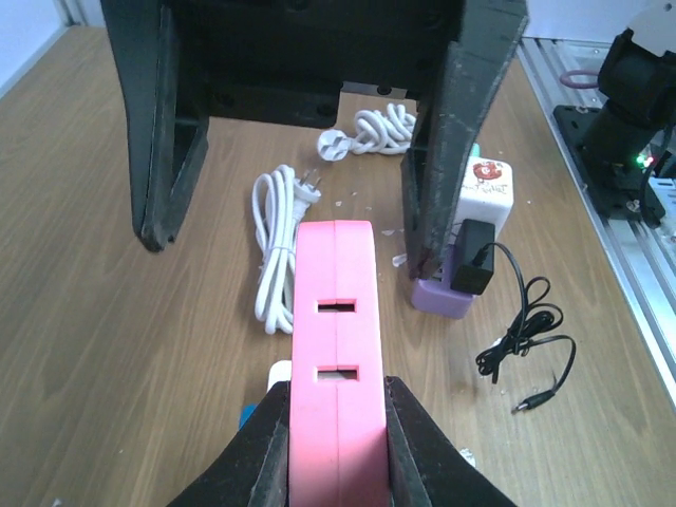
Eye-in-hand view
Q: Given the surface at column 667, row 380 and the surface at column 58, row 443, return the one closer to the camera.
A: surface at column 58, row 443
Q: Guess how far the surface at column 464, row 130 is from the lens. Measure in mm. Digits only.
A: 109
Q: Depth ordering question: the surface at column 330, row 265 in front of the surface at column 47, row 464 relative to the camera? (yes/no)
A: Yes
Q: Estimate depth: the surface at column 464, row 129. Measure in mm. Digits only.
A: 109
